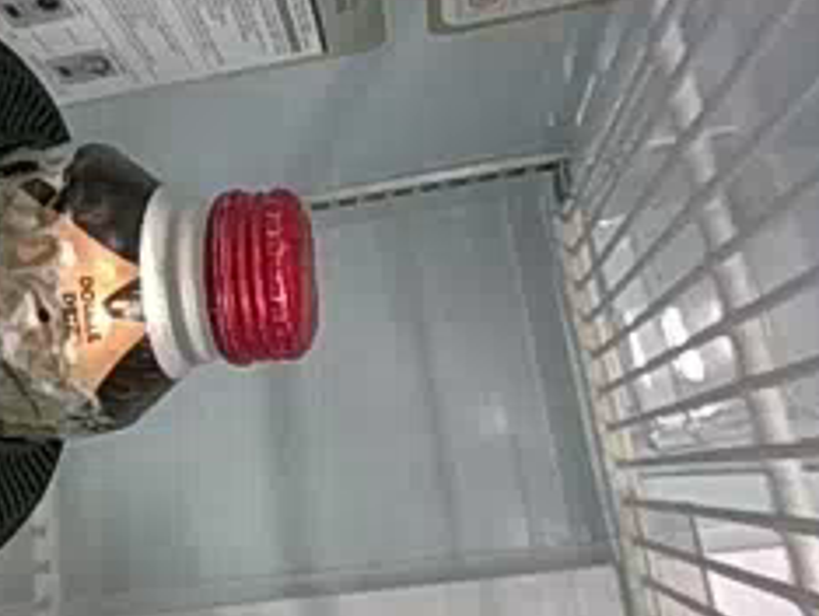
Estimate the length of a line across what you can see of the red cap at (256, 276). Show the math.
Real size ≈ 1.9 cm
Edge pixels: (207, 280), (312, 273)
Size in pixels = sqrt((312 - 207)^2 + (280 - 273)^2) = 105 px
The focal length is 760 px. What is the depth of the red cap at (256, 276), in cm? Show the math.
Distance = focal length * real size / size in pixels = 760 * 1.9 / 105 = 13.8 cm
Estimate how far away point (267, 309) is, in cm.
13.5
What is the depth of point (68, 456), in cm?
41.0
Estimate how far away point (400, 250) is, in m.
0.407
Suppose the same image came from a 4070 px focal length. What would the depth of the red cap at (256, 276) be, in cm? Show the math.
Distance = focal length * real size / size in pixels = 4070 * 1.9 / 105 = 73.6 cm
